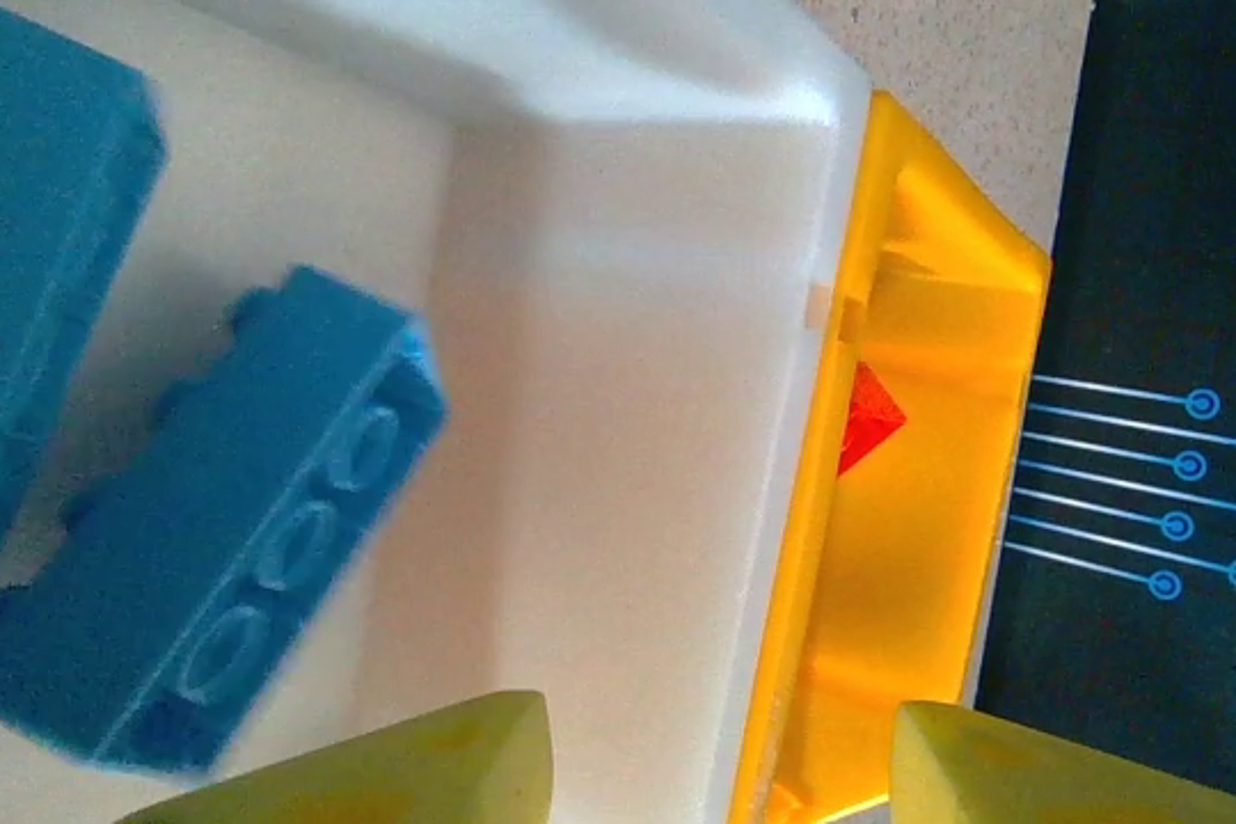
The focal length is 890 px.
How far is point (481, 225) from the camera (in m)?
0.16
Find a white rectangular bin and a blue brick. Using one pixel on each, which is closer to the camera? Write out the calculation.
White rectangular bin: pixel (511, 97), depth ≈ 13.9 cm
Blue brick: pixel (136, 655), depth ≈ 9.9 cm
Compare the depths: 9.9 < 13.9
Answer: blue brick
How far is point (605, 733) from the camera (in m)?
0.14
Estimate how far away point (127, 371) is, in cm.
12.7
